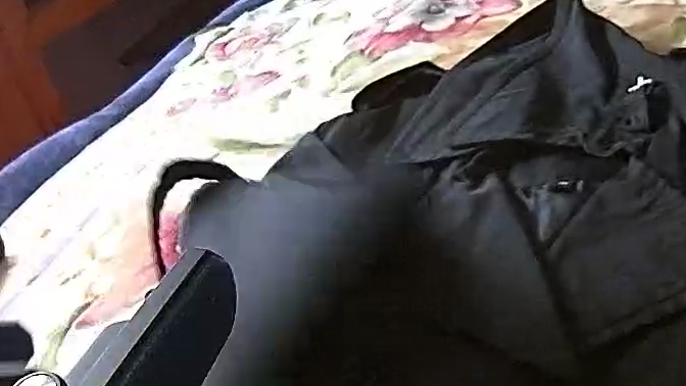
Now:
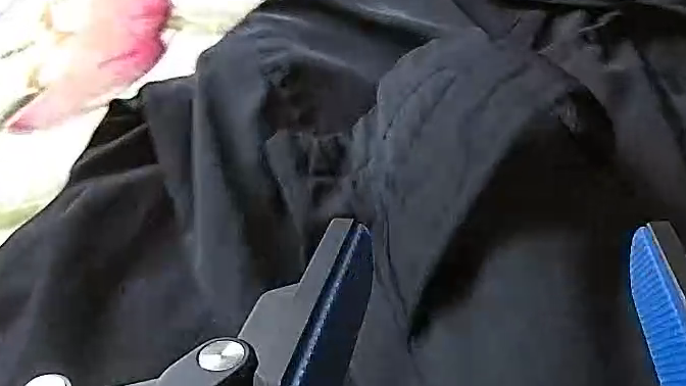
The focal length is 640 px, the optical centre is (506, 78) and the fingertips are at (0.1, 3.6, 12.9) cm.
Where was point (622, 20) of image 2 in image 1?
[488, 156]
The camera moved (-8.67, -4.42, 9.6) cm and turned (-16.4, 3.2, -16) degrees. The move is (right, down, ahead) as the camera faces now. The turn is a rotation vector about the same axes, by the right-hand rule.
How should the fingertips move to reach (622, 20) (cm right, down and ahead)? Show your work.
Match in image 1: (488, 156)
Lens distortion: small
Without the rotation = (488, 156) rotated by (16.4, -3.2, 16) degrees = (457, -39)
Parallax in x = 457 - 622 = -165 px
Pixels from centre = 457 - 506 = -49 px
Depth = (focal length · move right - pixels from centre · move ahead) / parallax = (640 · (-8.67) - (-49) · 9.6) / (-165) = (-5548.8 - (-470.4)) / (-165) = -5078.4 / (-165) = 30.8 cm
Right of the camera = (x - centre x) · depth / focal length = (622 - 506) · 30.8 / 640 = 5.6 cm
Down from the camera = (y - centre y) · depth / focal length = (20 - 78) · 30.8 / 640 = -2.8 cm
From the fingertips = (right, down, depth) - fingertips = (5.6, -2.8, 30.8) - (0.1, 3.6, 12.9) = (5.5, -6.4, 17.9) cm
Would closing now pinch that exact spot? no
